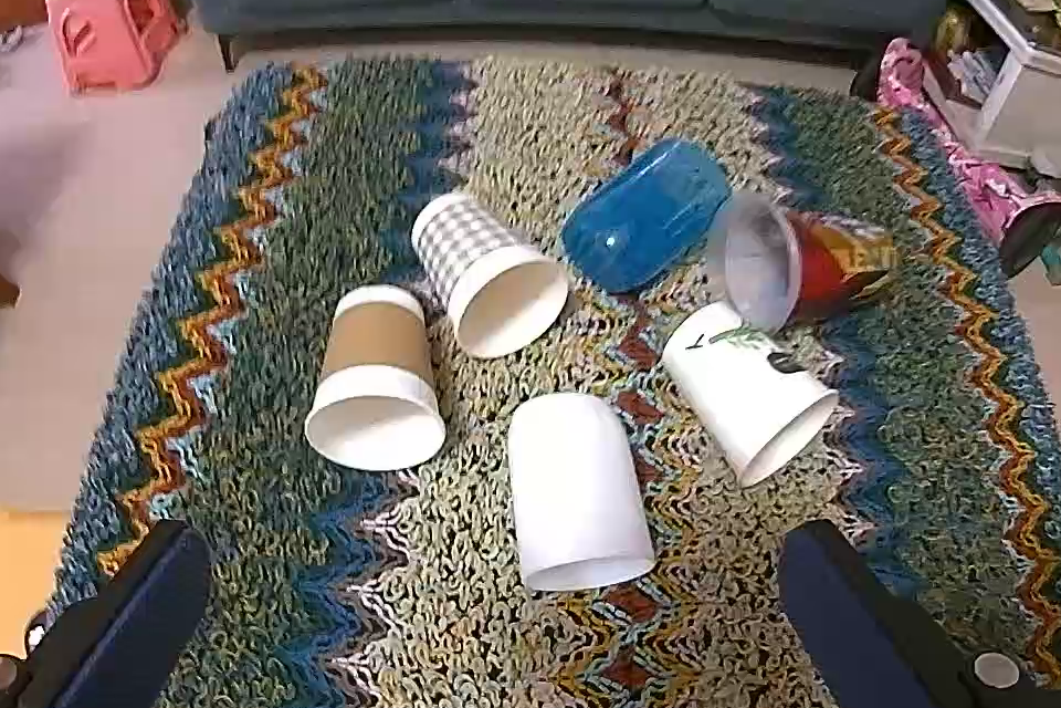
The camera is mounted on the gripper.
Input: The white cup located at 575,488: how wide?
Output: 5.9cm
